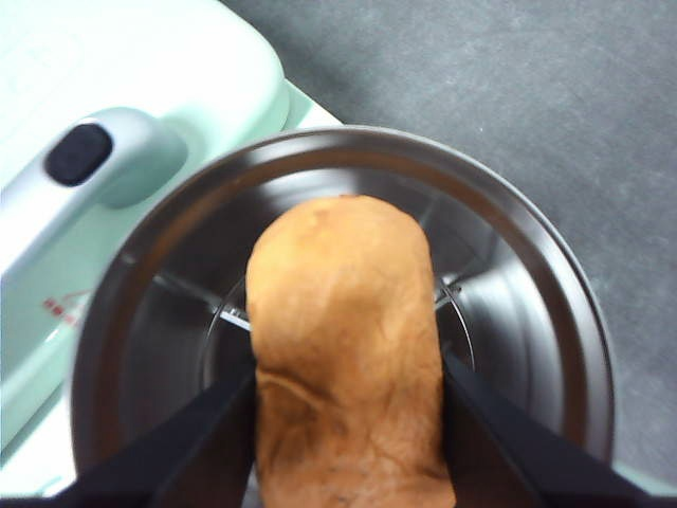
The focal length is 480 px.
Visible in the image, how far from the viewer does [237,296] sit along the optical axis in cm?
17.3

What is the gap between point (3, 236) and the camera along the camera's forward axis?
150 mm

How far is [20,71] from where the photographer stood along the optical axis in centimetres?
19.5

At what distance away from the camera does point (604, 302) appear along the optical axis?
0.29 m

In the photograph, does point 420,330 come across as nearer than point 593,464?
No

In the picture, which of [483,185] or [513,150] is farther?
[513,150]

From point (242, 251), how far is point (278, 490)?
0.09m

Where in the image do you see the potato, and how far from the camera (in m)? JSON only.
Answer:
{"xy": [344, 339], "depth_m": 0.088}

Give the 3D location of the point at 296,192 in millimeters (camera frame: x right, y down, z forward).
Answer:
(-16, -20, 155)

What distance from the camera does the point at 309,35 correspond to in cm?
30.1

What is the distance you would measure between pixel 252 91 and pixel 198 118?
2.5cm

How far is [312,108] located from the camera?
229 mm

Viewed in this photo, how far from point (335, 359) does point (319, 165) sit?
81mm

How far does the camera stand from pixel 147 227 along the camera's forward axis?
14.2 cm

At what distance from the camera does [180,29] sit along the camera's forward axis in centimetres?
20.1

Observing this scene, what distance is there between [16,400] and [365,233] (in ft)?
0.56

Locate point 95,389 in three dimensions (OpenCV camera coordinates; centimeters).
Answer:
(-7.1, 3.9, 13.6)

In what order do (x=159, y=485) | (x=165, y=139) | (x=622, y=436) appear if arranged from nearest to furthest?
(x=159, y=485), (x=165, y=139), (x=622, y=436)
